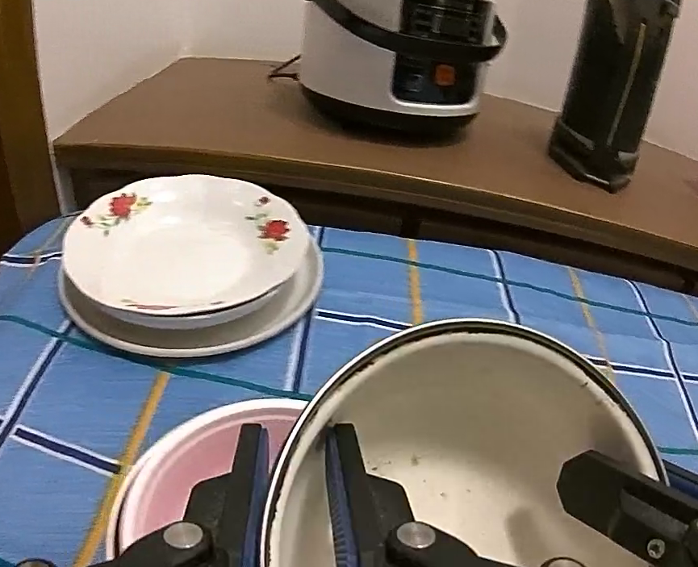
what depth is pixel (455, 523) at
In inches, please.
5.5 in.
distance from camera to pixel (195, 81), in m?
0.629 m.
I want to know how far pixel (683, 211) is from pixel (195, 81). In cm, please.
67.8 cm.
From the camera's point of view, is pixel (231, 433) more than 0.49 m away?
No.
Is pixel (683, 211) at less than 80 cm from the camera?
Yes.
